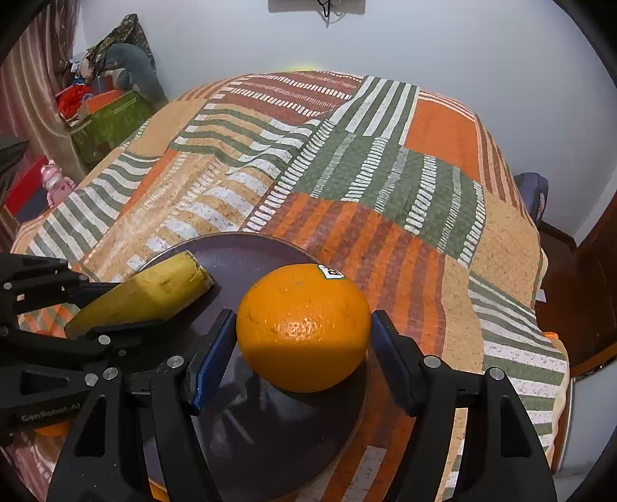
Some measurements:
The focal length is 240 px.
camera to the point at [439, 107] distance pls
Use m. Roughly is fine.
approximately 0.30 meters

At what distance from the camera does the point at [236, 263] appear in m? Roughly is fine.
approximately 0.17 meters

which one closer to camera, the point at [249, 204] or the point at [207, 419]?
the point at [207, 419]

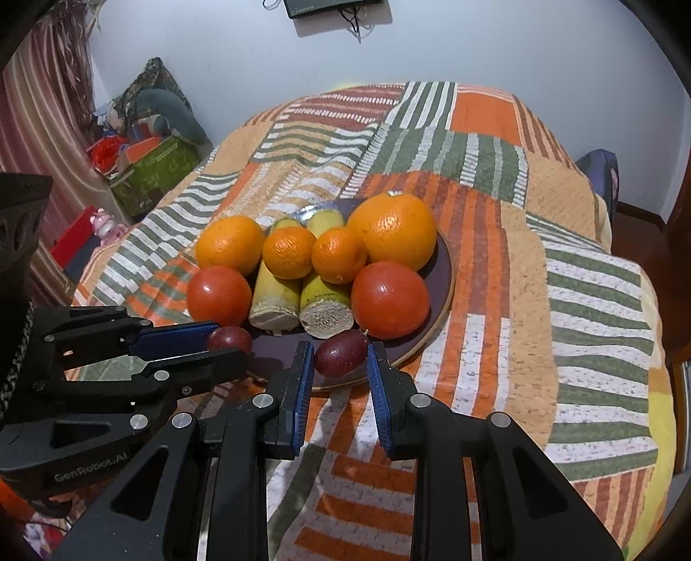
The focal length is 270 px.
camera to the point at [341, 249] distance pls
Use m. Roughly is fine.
approximately 0.15 meters

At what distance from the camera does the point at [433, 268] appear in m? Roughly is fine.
approximately 0.18 meters

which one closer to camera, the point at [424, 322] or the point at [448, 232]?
the point at [424, 322]

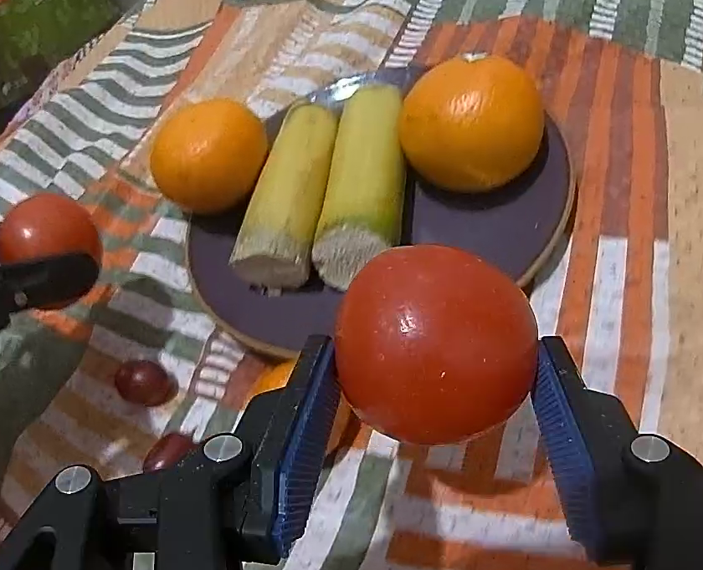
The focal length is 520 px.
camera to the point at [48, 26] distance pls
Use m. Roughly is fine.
approximately 1.16 meters

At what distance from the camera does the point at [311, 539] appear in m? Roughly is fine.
approximately 0.17 meters

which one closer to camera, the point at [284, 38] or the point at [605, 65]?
the point at [605, 65]

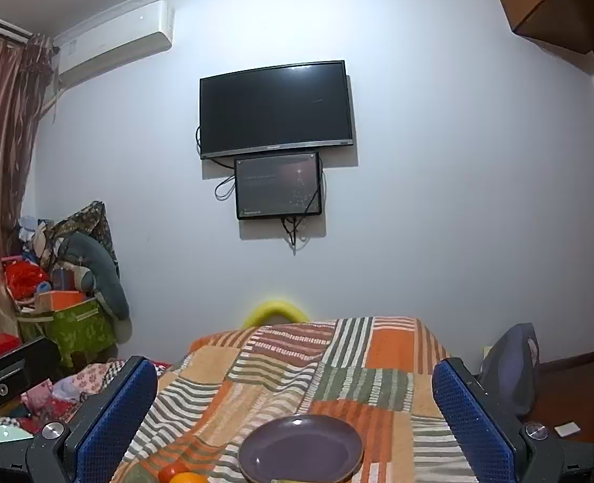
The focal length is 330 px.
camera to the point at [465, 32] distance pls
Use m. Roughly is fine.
approximately 1.35 meters

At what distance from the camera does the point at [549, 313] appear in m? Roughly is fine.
approximately 1.40 meters

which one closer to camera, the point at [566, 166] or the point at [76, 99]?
the point at [566, 166]

